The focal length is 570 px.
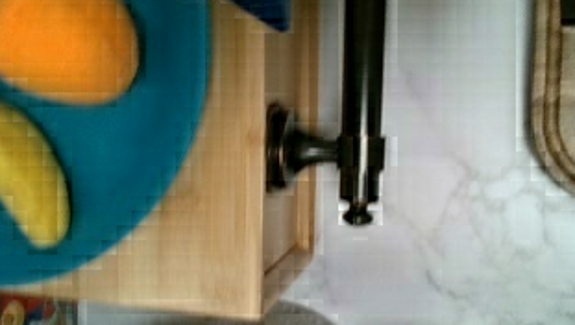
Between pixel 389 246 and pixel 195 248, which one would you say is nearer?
pixel 195 248

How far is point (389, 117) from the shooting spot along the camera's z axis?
1.215 feet

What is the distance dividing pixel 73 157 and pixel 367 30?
15.3 centimetres

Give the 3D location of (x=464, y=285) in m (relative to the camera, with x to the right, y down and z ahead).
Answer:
(0.116, 0.081, 0.368)

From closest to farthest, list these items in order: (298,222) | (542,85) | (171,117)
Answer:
(171,117) < (542,85) < (298,222)

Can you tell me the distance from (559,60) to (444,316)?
177mm

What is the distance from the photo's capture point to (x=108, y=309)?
448 millimetres

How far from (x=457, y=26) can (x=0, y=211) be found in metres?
0.277

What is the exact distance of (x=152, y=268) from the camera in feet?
0.921

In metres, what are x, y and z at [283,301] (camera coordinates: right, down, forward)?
(-0.003, 0.098, 0.398)

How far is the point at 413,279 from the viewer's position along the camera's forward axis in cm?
37.6

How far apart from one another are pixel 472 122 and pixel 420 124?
0.032m

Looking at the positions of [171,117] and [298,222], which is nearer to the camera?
[171,117]

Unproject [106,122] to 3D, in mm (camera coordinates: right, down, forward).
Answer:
(-84, -18, 268)

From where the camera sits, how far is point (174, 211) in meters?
0.273

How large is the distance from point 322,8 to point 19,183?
212 mm

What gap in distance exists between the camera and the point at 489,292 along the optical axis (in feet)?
1.196

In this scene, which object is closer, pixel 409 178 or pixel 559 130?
pixel 559 130

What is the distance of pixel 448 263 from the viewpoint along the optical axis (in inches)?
14.55

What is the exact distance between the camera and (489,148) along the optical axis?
1.165ft

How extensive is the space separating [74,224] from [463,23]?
25.2 centimetres

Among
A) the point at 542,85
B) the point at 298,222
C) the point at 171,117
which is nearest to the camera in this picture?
the point at 171,117

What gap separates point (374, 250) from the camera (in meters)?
0.381
